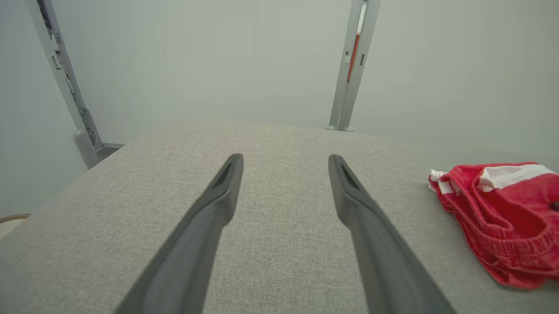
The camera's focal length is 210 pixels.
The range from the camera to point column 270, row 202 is 26.7 centimeters.
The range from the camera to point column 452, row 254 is 21.7 centimeters.
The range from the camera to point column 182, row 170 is 31.5 centimeters.
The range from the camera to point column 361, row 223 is 7.1 centimeters.
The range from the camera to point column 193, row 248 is 6.1 centimeters.
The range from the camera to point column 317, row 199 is 27.5 centimeters.
